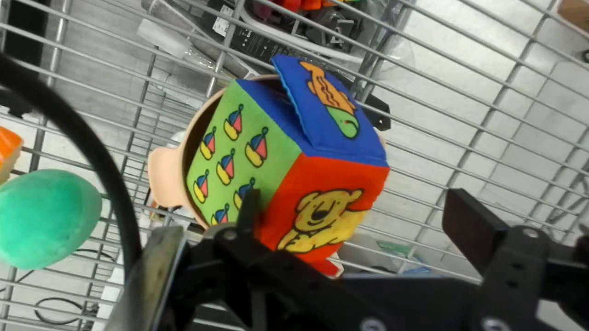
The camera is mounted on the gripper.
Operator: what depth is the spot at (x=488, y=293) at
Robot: 3.1 inches
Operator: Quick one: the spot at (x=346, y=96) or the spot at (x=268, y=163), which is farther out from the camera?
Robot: the spot at (x=346, y=96)
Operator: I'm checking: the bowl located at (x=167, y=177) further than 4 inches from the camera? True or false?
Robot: true
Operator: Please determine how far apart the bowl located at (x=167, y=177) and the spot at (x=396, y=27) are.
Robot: 8.5 inches
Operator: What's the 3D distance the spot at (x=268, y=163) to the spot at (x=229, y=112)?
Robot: 1.8 inches
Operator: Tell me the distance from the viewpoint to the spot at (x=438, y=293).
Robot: 3.6 inches
